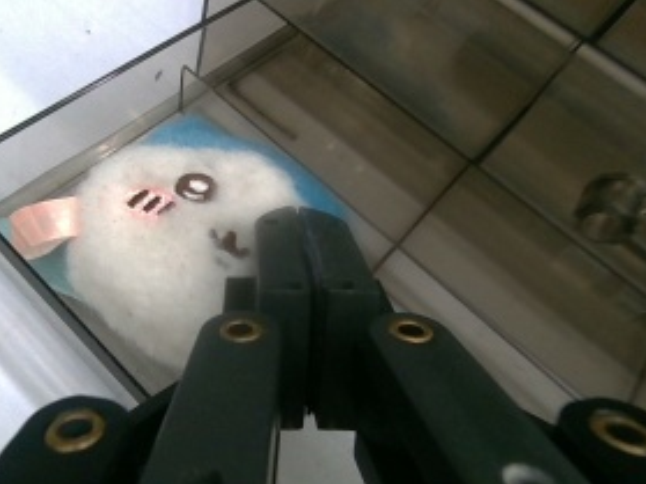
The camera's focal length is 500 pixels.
Question: Point (617,216) — depth in millimeters? Tell me briefly.
Answer: Estimated at 102 millimetres.

Question: Camera-to-point (385,339) range in millimeters? Tell me briefly.
Answer: About 70 millimetres.

Question: Work out which of point (160,28) and point (385,26) is closer to the camera. Tell me briefly.
Answer: That would be point (385,26).

Question: Estimate the real-world distance between point (385,339) and point (385,26). (in millimeters) Tell me briefly.
Answer: My estimate is 72 millimetres.

Question: Of point (380,1) and point (126,142), which lies nearer to the camera? Tell me briefly.
Answer: Point (380,1) sits closer.

